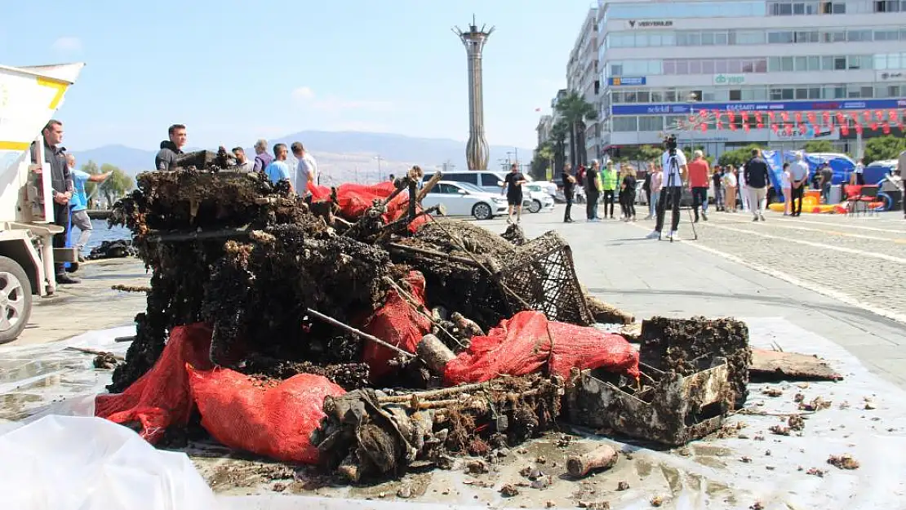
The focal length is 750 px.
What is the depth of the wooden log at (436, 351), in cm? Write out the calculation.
Endpoints: (419, 340), (446, 365)
Real size ≈ 22.8 cm
Size in pixels = √((446 − 419)² + (365 − 340)²) = 37 px
Distance from the camera = focal length × real size ÷ size in pixels = 750 × 22.8 ÷ 37 = 462.2 cm
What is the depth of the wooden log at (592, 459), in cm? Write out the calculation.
Endpoints: (566, 470), (618, 452)
Real size ≈ 26.5 cm
Size in pixels = √((618 − 566)² + (470 − 452)²) = 55 px
Distance from the camera = focal length × real size ÷ size in pixels = 750 × 26.5 ÷ 55 = 361.4 cm
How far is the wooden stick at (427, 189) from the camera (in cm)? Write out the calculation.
Endpoints: (440, 171), (416, 200)
Real size ≈ 31.1 cm
Size in pixels = √((440 − 416)² + (200 − 171)²) = 38 px
Distance from the camera = focal length × real size ÷ size in pixels = 750 × 31.1 ÷ 38 = 613.8 cm
